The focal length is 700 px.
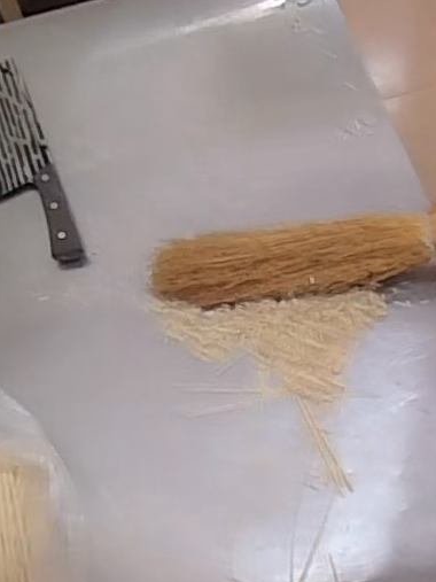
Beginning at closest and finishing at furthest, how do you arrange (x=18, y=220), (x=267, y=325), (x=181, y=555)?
(x=181, y=555) < (x=267, y=325) < (x=18, y=220)

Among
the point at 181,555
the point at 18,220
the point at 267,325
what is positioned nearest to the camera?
the point at 181,555

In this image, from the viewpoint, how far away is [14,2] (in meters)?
1.556

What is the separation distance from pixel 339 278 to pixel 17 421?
1.061 ft

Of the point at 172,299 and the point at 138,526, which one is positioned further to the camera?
the point at 172,299

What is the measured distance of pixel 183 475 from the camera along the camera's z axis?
65.3 cm

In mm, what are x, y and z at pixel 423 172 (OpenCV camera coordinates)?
(564, -323, 1898)

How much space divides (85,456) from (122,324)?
14.0cm

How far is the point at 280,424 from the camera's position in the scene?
66.6 centimetres

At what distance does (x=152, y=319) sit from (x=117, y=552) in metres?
0.222

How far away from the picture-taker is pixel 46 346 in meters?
0.729

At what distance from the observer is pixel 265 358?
691mm

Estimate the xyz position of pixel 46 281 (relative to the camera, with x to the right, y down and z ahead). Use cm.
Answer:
(-18.6, -1.0, 76.8)

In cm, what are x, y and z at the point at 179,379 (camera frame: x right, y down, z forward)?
(-3.7, 8.6, 69.2)

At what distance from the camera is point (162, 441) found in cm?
66.5

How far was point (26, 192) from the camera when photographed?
0.802 meters

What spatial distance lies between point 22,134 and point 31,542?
467mm

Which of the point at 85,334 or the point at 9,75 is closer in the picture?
the point at 85,334

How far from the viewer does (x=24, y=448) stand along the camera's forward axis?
0.609 m

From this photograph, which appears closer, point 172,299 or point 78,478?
point 78,478

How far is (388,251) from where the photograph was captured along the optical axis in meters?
0.659

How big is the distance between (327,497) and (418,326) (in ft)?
0.617

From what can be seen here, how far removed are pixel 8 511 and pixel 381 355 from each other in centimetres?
36.7
